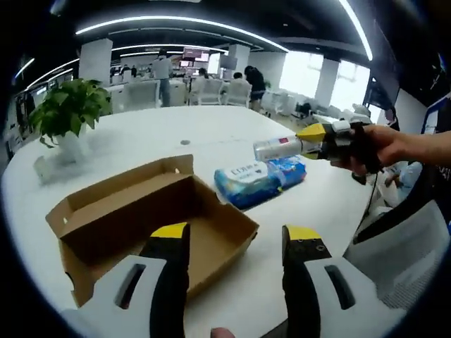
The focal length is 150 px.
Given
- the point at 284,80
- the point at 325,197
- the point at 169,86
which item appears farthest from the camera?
the point at 284,80

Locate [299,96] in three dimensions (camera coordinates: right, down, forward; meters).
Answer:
(2.346, -2.333, 4.411)

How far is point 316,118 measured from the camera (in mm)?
2064

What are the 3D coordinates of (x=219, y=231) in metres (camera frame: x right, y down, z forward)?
(-0.024, 0.129, 0.265)

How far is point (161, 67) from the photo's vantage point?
6.760 ft

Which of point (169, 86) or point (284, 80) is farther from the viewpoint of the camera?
point (284, 80)

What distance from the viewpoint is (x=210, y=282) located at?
174 millimetres

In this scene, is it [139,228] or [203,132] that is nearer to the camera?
[139,228]

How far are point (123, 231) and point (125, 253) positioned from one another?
0.141 ft

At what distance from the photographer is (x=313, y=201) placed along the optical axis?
384mm

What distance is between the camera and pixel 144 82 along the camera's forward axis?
132.4 centimetres

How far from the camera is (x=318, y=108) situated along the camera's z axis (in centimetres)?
407.0

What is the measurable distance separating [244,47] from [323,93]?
13.530ft

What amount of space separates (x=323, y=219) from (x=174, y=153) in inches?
19.60

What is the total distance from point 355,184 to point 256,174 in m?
0.534

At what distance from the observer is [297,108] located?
4280 mm

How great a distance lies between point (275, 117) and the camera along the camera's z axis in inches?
153.08
